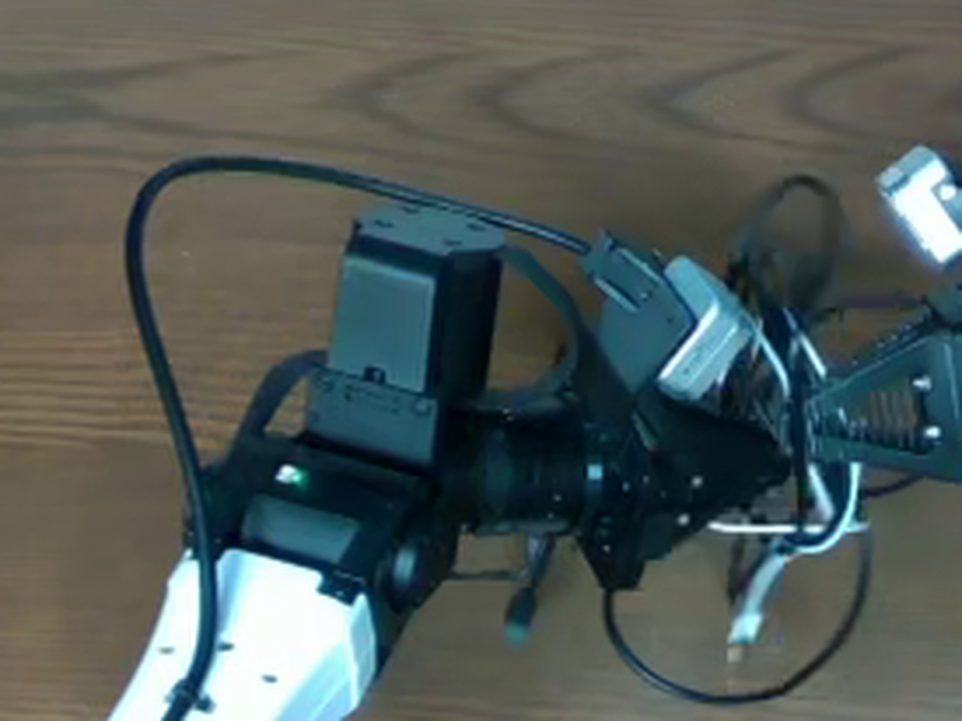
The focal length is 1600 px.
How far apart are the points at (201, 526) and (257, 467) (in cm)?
3.1
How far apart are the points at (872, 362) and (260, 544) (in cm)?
26.0
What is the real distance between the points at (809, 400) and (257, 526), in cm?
23.7
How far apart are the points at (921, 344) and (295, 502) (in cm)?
25.4
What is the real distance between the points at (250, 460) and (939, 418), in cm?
27.5
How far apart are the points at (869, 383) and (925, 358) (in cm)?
2.5
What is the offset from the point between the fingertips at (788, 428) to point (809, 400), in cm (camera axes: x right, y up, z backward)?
0.8, 1.1, 0.8
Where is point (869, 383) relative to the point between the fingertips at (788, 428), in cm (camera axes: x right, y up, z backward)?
3.1, 1.7, 1.6
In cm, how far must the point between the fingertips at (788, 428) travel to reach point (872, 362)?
4.5
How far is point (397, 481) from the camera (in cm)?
55.4
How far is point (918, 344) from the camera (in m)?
0.636
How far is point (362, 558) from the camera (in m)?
0.528
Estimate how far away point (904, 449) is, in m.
0.656
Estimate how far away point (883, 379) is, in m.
0.646
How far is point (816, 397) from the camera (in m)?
0.655
